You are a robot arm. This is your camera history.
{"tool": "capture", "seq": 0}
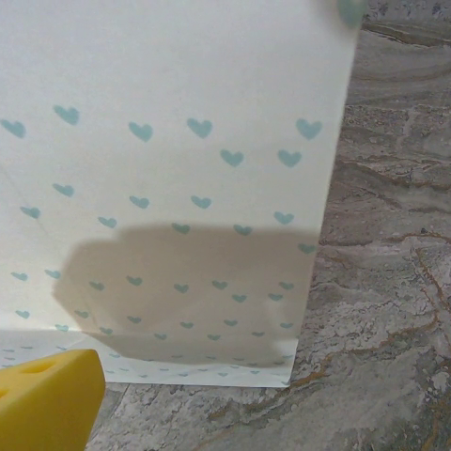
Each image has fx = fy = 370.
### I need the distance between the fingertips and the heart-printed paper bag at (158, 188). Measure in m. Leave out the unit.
0.057

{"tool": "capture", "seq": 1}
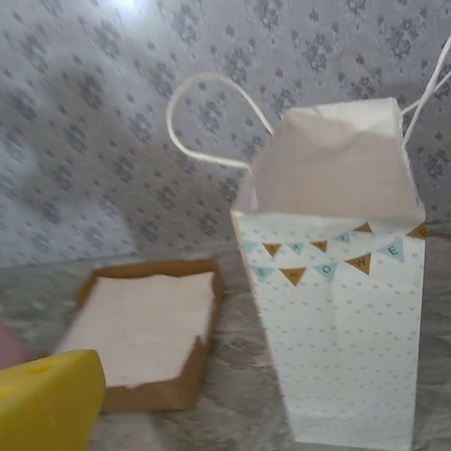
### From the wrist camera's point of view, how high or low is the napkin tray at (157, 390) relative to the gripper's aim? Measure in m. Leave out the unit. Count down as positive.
0.253

